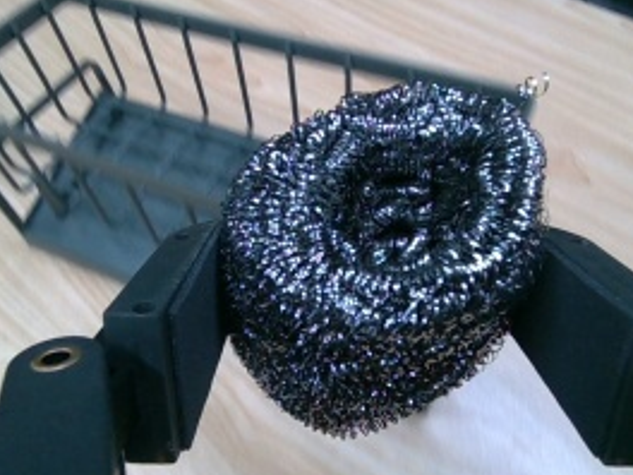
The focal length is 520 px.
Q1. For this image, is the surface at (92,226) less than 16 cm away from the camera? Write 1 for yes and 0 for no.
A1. 0

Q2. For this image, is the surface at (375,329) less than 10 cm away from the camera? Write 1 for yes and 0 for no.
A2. 1

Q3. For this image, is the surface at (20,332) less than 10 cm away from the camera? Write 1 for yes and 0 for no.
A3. 0

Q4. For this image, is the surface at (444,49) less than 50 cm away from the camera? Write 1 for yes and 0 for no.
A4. 1

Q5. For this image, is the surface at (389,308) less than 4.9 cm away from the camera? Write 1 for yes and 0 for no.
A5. 0

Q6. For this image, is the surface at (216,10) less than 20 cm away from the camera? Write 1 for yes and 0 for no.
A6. 0

